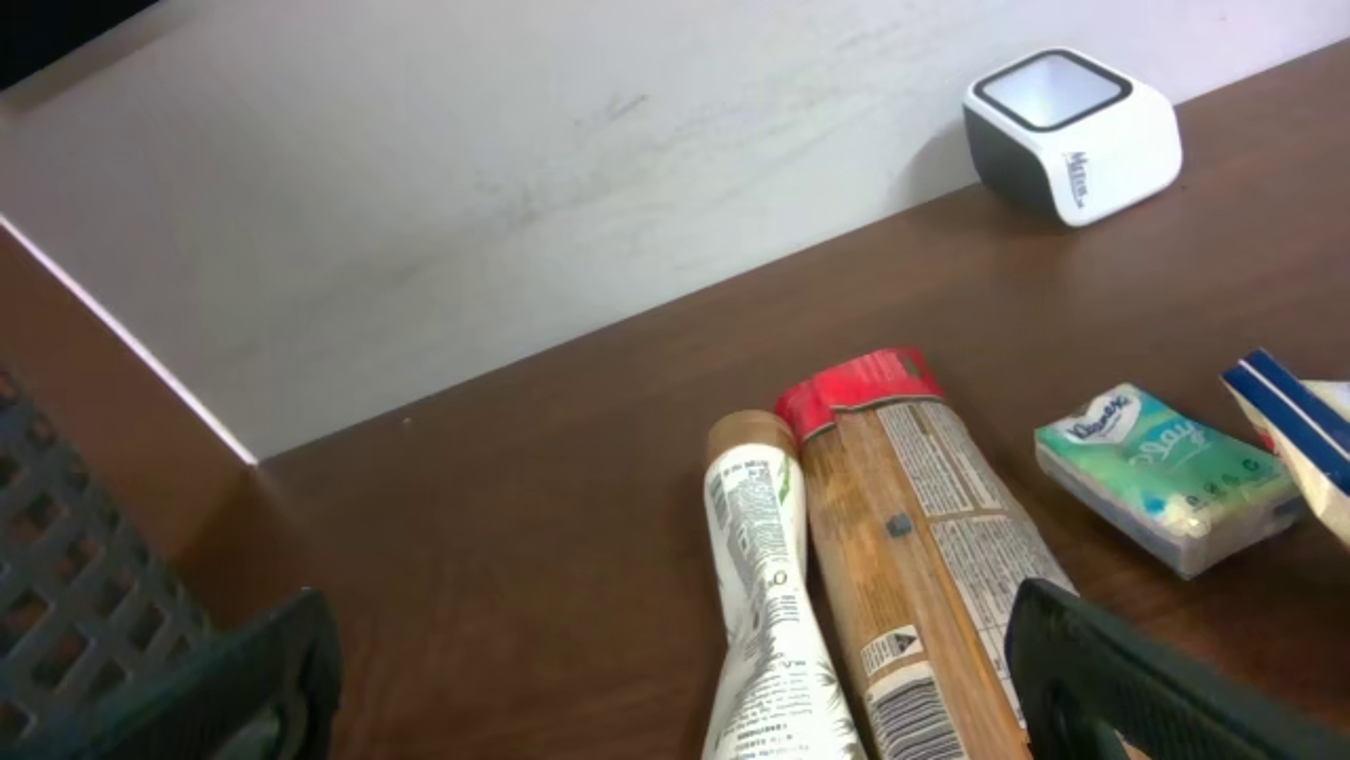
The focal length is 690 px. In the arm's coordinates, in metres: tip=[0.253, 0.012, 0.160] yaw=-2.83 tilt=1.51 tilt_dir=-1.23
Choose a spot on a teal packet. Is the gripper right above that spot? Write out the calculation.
Teal packet: at (1197, 495)
Where the gripper would land: below the image
Offset right in the image ≈ 0.140 m
Offset up in the image ≈ 0.121 m
Image right, in the arm's axes = (cos(yaw), sin(yaw)) = (cos(-2.83), sin(-2.83)) = (-0.952, -0.307)
Image up, in the arm's axes = (-sin(yaw), cos(yaw)) = (0.307, -0.952)
Move = offset right × image right + offset up × image up = 0.140 × (-0.952, -0.307) + 0.121 × (0.307, -0.952) = (-0.096, -0.158) m
Target = tip + move = (0.253, 0.012) + (-0.096, -0.158) = (0.157, -0.146) m
Length of the move = √((-0.096)² + (-0.158)²) = 0.185 m
Lined up (within 0.02 m)? 0.185 ≥ 0.02, so no
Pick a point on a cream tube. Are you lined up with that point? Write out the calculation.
Cream tube: at (781, 708)
Where the gripper would land: below the image
Offset right in the image ≈ -0.016 m
Offset up in the image ≈ 0.072 m
Image right, in the arm's axes = (cos(yaw), sin(yaw)) = (cos(-2.83), sin(-2.83)) = (-0.952, -0.307)
Image up, in the arm's axes = (-sin(yaw), cos(yaw)) = (0.307, -0.952)
Move = offset right × image right + offset up × image up = -0.016 × (-0.952, -0.307) + 0.072 × (0.307, -0.952) = (0.037, -0.064) m
Target = tip + move = (0.253, 0.012) + (0.037, -0.064) = (0.290, -0.052) m
Length of the move = √(0.037² + (-0.064)²) = 0.074 m
Lined up (within 0.02 m)? 0.074 ≥ 0.02, so no
